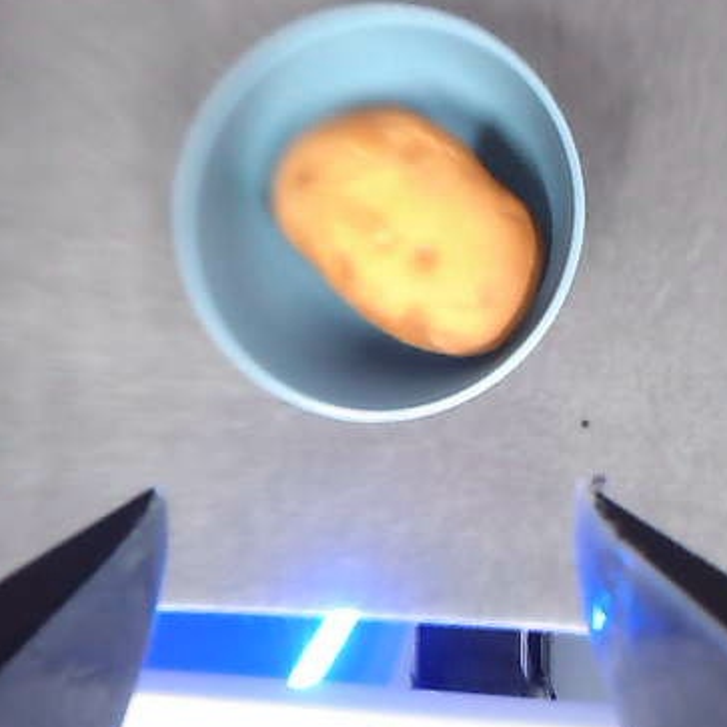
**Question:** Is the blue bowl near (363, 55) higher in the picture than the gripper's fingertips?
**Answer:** yep

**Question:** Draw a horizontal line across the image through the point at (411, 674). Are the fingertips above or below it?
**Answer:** above

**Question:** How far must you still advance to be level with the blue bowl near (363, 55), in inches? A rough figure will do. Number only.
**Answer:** 7

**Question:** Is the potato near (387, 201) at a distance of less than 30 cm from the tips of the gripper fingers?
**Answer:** yep

